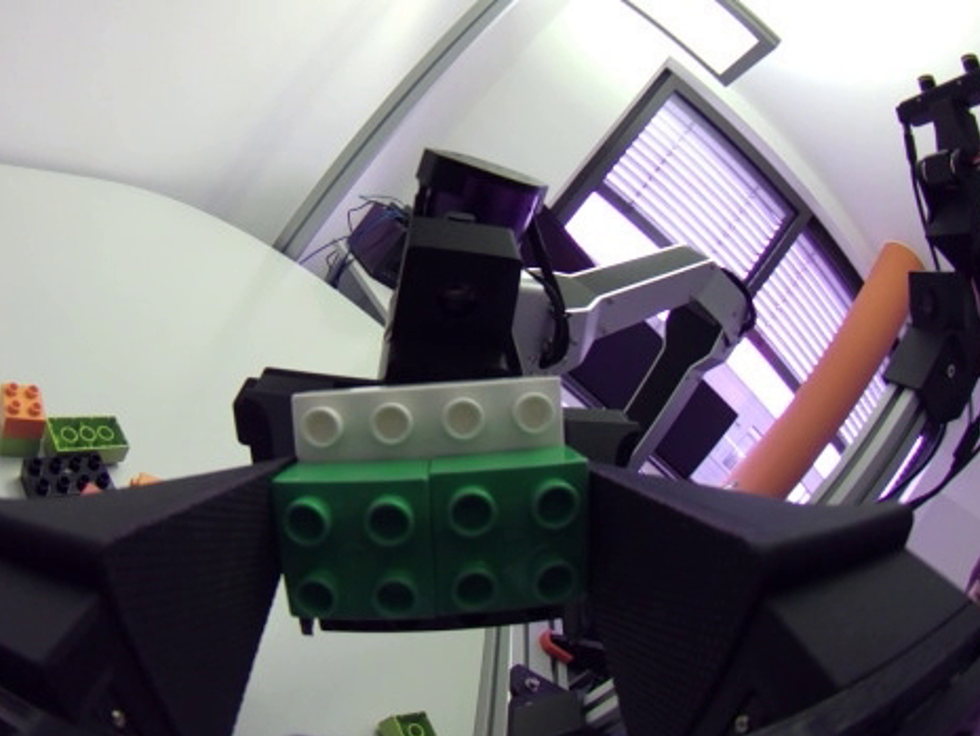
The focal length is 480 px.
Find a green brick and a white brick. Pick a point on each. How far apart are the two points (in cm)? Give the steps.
Green brick: pixel (443, 526), depth: about 9.7 cm
White brick: pixel (435, 418), depth: about 11.4 cm
Difference in the image plane: about 2.1 cm
Depth difference = 11.4 - 9.7 = 1.7 cm
Straight-line distance = sqrt(difference in the image plane^2 + depth difference^2) = sqrt(2.1^2 + 1.7^2) = 2.7 cm
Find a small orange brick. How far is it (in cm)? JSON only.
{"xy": [26, 405], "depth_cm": 22.6}
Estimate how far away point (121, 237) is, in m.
0.57
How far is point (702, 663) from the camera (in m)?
0.05
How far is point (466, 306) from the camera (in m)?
0.18
